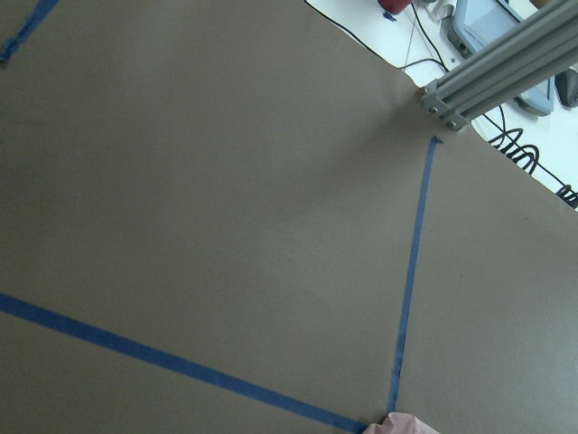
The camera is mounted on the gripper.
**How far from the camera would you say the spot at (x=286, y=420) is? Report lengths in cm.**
32.4 cm

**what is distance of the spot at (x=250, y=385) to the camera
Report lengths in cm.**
31.7 cm

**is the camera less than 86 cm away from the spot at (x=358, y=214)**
yes

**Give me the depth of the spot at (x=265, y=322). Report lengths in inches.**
13.3 in

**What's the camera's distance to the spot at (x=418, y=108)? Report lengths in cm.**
51.9 cm

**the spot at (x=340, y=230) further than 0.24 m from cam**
yes

